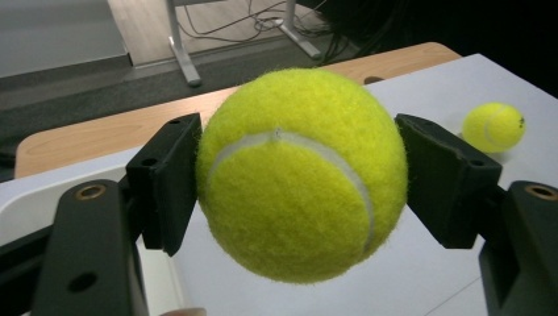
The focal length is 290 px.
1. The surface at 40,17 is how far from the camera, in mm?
About 1332 mm.
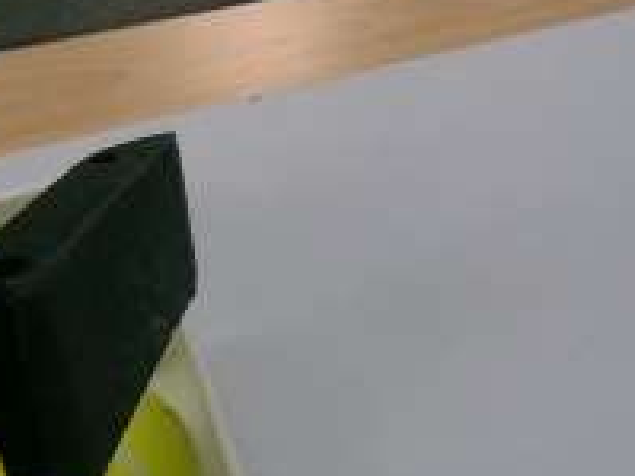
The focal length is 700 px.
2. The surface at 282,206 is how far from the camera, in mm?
About 320 mm.
